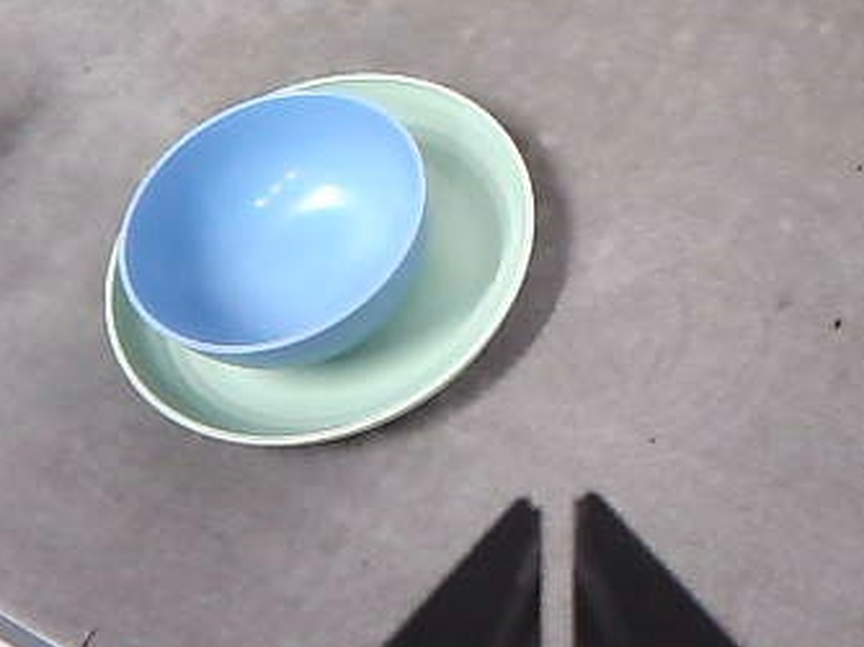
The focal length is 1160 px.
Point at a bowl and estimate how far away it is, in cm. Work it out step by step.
Pixel: (269, 233)
Edge pixels: (122, 229), (419, 229)
Apparent size = 419 - 122 = 297 px
Physical size: about 12.8 cm
Distance from the camera = focal length * physical size / apparent size = 1160 * 12.8 / 297 = 50.0 cm
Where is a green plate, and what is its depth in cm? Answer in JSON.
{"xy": [475, 228], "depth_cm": 52.5}
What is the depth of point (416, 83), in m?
0.571
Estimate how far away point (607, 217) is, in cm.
53.3
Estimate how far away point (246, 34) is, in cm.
64.1
